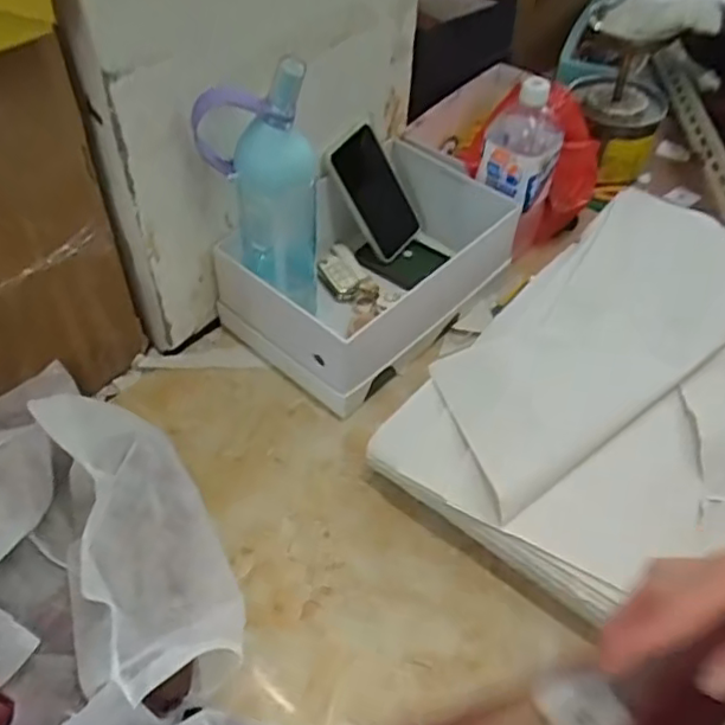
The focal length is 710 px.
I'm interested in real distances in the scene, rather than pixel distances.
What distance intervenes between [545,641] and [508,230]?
1.402 feet

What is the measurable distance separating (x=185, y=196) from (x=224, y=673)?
0.421 m

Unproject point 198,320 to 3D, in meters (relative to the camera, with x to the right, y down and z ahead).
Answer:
(-0.180, -0.046, 0.775)

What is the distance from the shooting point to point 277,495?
68.4cm

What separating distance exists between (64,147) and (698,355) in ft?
2.101

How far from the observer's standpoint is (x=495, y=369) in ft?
2.324

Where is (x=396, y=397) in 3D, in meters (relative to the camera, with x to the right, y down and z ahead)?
(0.036, 0.038, 0.763)

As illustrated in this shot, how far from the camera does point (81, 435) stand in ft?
1.942

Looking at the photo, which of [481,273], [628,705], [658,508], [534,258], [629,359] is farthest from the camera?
[534,258]

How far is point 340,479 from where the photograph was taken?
0.701 m

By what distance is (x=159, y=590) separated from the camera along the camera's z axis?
55.6 cm

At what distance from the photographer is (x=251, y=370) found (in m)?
0.785

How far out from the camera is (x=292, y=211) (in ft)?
2.259

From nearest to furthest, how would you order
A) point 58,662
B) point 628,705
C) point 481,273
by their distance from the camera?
point 628,705, point 58,662, point 481,273

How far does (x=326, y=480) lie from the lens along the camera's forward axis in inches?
27.50

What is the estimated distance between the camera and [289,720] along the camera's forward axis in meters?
0.560

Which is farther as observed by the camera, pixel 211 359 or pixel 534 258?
pixel 534 258

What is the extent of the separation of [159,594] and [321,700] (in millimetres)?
157

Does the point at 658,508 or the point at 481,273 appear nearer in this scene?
the point at 658,508

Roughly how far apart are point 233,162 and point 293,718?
479 mm

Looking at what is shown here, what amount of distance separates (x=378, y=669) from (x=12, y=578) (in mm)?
308

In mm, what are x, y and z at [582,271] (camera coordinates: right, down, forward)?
(244, -101, 790)

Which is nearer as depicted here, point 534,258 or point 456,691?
point 456,691
